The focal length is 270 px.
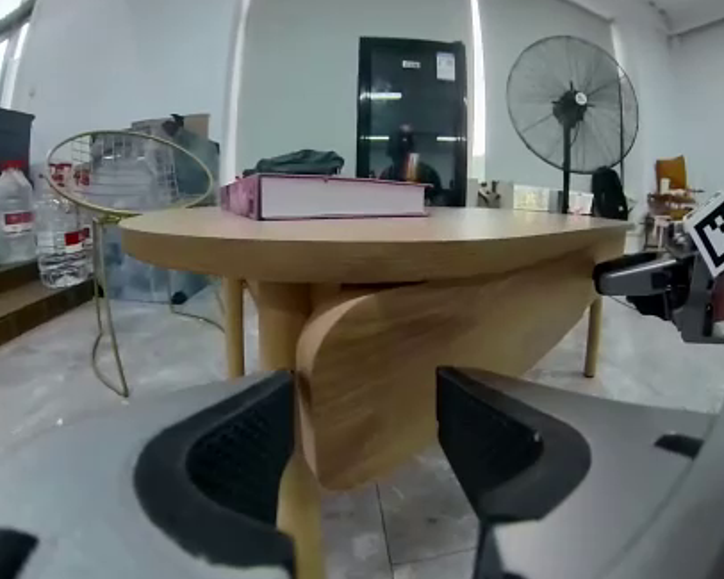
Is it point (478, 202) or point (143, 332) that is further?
point (478, 202)

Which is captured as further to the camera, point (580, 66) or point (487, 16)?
point (487, 16)

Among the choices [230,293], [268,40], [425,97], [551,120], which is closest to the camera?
[230,293]

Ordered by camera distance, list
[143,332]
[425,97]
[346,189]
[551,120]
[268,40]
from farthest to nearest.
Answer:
[268,40], [551,120], [143,332], [425,97], [346,189]

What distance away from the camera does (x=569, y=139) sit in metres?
1.108

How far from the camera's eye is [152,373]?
2.143ft

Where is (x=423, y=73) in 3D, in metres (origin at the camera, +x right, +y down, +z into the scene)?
(0.214, -0.723, 0.718)

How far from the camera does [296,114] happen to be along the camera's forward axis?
4.937 ft

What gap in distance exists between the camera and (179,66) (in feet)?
3.797

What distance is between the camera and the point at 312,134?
1559 millimetres

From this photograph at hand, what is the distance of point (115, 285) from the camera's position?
3.460 feet

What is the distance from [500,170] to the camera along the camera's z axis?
1.764 meters

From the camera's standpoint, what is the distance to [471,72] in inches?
59.11

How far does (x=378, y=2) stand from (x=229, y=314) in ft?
7.432

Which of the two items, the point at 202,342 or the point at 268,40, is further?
the point at 268,40

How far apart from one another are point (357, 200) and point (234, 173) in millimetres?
1746

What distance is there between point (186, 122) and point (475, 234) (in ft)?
6.206

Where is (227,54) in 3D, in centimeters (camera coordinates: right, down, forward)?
(-86.3, -143.3, 117.6)

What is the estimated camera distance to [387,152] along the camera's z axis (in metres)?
0.808

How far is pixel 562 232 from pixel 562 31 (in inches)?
119.84

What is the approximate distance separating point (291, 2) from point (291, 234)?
2322mm

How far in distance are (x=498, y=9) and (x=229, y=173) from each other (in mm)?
2500

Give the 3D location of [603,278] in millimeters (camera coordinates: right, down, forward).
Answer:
(284, -1, 256)
